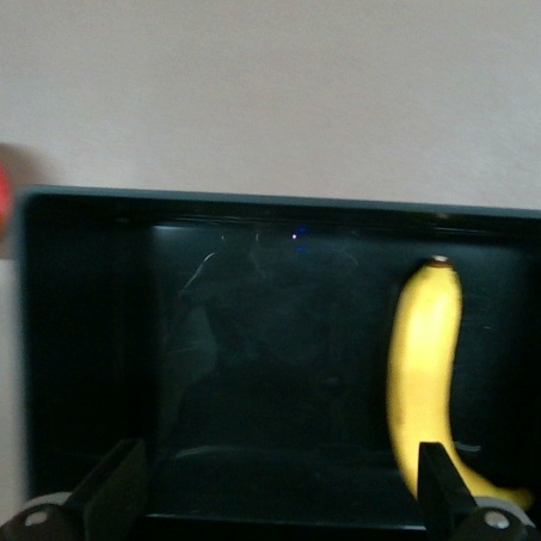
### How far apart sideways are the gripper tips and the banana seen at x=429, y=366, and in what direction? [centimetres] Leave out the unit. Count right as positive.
8.2

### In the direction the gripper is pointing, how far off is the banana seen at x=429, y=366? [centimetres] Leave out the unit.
11.7

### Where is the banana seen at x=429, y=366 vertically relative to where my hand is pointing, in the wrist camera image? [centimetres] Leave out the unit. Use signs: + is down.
-0.7

